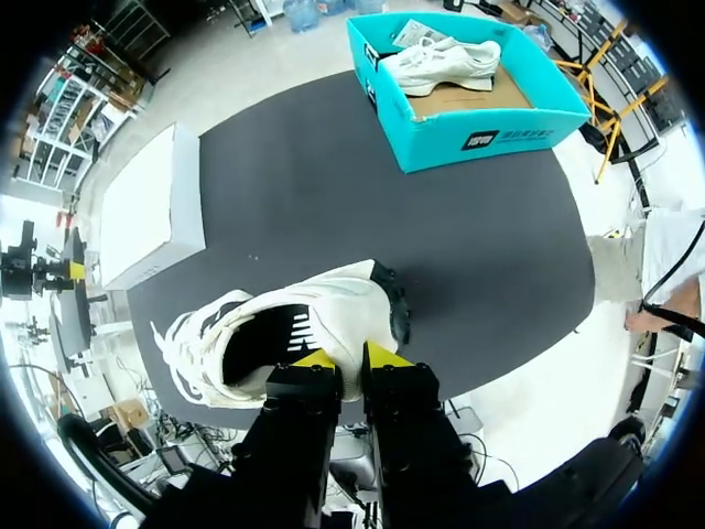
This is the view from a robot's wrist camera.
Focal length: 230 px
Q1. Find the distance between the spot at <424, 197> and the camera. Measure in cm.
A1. approx. 37.0 centimeters

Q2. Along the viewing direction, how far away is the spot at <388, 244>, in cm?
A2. approx. 37.2 centimeters

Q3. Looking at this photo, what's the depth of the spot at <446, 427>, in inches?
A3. approx. 2.3 inches

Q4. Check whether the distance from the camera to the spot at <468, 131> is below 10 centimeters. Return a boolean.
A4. false

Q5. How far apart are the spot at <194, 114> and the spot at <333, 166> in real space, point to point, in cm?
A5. approx. 198.0 centimeters

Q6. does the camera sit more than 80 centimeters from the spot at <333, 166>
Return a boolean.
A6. false

